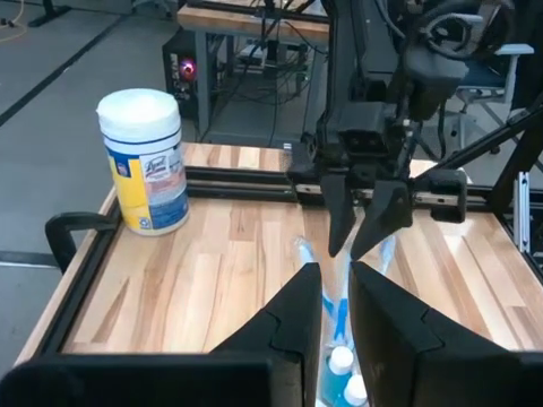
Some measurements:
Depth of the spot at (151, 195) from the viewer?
Approximately 566 millimeters
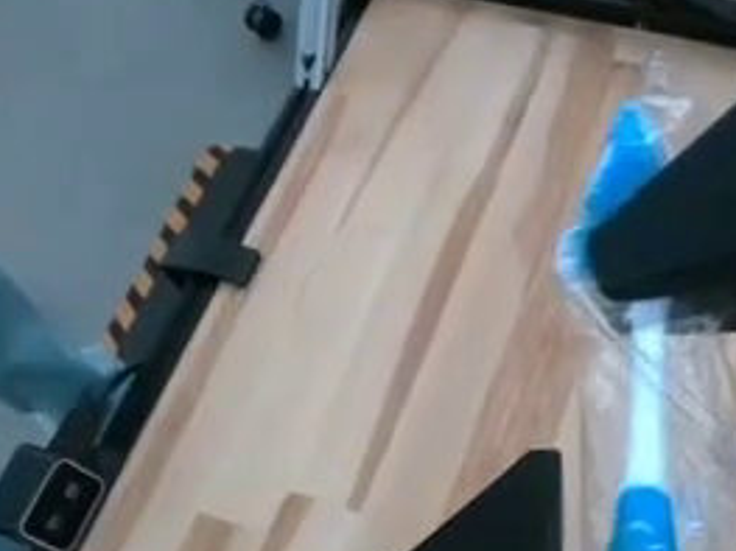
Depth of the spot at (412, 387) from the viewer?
Approximately 531 millimeters
